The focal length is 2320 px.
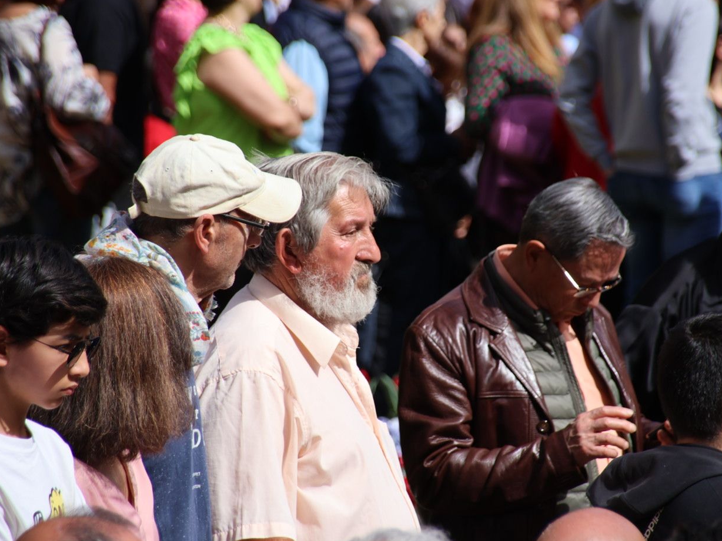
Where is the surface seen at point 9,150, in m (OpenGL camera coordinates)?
(-1.74, 0.60, -11.49)

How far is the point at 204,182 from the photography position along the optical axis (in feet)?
21.0

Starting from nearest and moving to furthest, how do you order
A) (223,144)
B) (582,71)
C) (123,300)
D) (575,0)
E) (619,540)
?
1. (619,540)
2. (123,300)
3. (223,144)
4. (582,71)
5. (575,0)

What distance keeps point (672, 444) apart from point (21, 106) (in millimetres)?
5620

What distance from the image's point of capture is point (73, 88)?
10862mm

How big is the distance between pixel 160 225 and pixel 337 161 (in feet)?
2.74

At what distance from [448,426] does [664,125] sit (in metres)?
4.53

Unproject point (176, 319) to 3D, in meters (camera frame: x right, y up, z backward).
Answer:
(-0.44, -0.12, -5.60)

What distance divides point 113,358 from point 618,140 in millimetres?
6780

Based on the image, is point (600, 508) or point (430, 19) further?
point (430, 19)

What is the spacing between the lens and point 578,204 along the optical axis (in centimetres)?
754

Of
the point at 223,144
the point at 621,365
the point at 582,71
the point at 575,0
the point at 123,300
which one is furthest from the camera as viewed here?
the point at 575,0

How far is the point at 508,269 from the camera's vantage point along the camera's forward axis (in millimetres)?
7790

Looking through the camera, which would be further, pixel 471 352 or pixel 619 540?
pixel 471 352

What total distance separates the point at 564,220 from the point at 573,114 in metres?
4.96

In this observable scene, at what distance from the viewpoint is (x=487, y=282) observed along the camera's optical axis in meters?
7.73

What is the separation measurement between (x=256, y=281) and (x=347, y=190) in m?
0.45

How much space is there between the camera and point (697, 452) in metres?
5.97

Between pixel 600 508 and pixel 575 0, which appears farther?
pixel 575 0

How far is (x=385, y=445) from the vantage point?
667cm

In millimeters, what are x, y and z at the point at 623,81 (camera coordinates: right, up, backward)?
(1354, 977, -11936)

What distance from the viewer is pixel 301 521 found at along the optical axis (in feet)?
19.8

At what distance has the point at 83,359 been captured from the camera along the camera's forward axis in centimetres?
514
